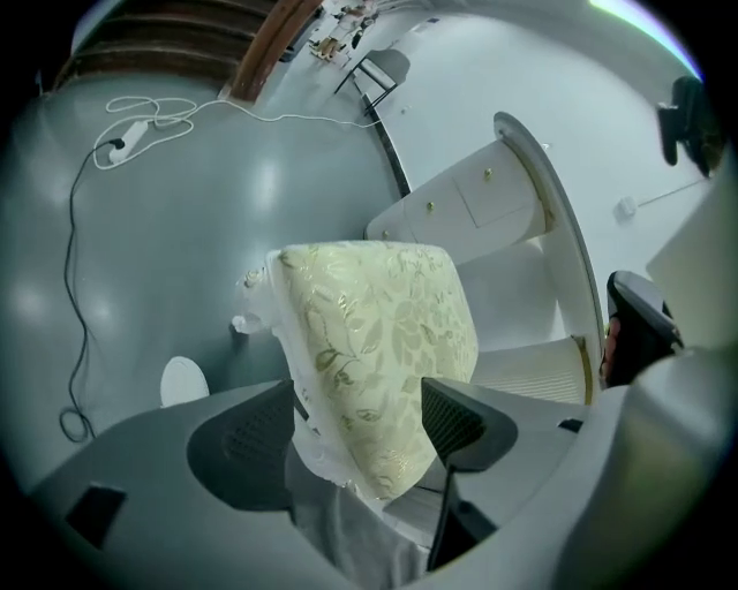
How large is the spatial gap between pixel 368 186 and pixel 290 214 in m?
0.657

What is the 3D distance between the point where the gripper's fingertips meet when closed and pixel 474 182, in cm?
62.0

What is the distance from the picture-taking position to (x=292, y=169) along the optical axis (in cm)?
63.6

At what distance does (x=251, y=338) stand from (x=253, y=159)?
678 mm

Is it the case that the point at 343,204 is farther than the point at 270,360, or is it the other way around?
the point at 343,204

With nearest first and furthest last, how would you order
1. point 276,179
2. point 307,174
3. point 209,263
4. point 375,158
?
point 209,263
point 276,179
point 307,174
point 375,158

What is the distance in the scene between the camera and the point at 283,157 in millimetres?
611

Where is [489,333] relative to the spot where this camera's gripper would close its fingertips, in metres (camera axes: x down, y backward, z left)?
(0.167, -0.748, -0.686)

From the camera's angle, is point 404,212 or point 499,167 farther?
point 404,212

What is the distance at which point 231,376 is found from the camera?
0.357 metres

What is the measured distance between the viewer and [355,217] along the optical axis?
84.6 centimetres

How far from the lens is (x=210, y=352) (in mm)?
337

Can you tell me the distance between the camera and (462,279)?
3.217 ft

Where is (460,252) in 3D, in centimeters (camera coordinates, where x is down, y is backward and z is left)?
(-16.1, -60.8, -35.6)

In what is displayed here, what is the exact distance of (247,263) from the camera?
0.453 meters

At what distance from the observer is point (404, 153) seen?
126.6cm

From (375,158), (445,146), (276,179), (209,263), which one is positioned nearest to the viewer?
(209,263)

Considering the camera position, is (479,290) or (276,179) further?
(479,290)

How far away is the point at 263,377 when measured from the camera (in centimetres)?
41.4

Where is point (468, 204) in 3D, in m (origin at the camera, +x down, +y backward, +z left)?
(-0.294, -0.479, -0.328)

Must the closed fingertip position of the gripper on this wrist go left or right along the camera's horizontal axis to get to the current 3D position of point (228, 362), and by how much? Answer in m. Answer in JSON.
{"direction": "left", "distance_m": 0.366}

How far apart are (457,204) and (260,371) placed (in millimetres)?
789

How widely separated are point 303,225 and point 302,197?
14.1 cm

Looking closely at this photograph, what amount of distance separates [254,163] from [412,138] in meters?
1.386

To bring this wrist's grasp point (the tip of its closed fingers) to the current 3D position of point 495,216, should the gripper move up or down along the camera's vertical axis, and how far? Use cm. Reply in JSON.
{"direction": "up", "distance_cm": 30.5}

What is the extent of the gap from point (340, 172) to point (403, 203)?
0.473 m

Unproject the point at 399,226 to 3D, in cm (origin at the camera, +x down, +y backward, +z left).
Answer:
(-27.7, -66.5, -12.9)
